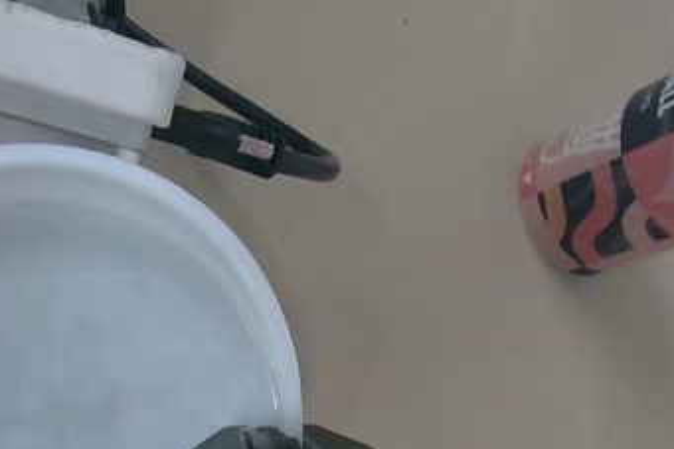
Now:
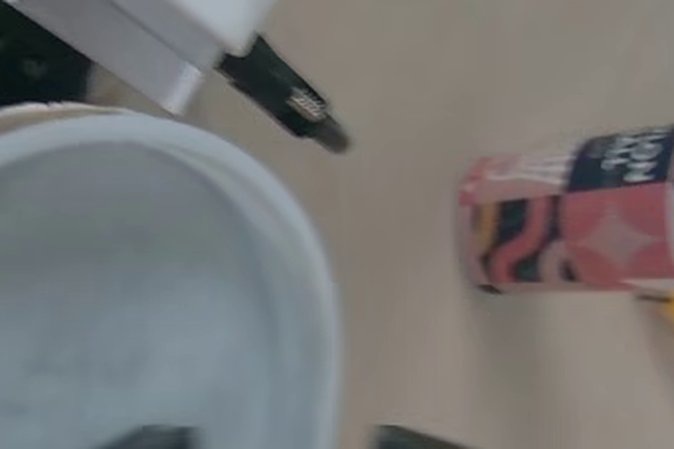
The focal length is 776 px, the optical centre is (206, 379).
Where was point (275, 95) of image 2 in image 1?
[227, 149]
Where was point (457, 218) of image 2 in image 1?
[525, 211]
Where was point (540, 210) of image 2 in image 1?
[606, 178]
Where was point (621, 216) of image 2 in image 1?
out of view
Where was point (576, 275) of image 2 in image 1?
[664, 232]
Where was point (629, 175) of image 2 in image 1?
out of view
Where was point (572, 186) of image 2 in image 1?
[629, 145]
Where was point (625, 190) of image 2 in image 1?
out of view
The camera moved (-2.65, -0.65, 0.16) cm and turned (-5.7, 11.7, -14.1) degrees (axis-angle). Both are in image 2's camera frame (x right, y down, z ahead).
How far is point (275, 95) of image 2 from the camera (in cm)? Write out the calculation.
Match in image 1: (227, 149)
Lens distortion: small
Without the rotation = (227, 149) rotated by (5.7, -11.7, 14.1) degrees = (135, 53)
Shift in x = 135 − 275 = -140 px
Pixels from centre = 135 − 206 = -71 px
Depth = (focal length × move right − pixels from centre × move ahead) / shift = (776 × (-2.65) − (-71) × 0.16) / (-140) = (-2056.4 − (-11.36)) / (-140) = -2045.04 / (-140) = 14.6 cm
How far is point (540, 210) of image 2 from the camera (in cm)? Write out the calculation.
Match in image 1: (606, 178)
Lens distortion: small
Without the rotation = (606, 178) rotated by (5.7, -11.7, 14.1) degrees = (473, 195)
Shift in x = 473 − 540 = -67 px
Pixels from centre = 473 − 206 = 267 px
Depth = (focal length × move right − pixels from centre × move ahead) / shift = (776 × (-2.65) − 267 × 0.16) / (-67) = (-2056.4 − 42.72) / (-67) = -2099.12 / (-67) = 31.3 cm
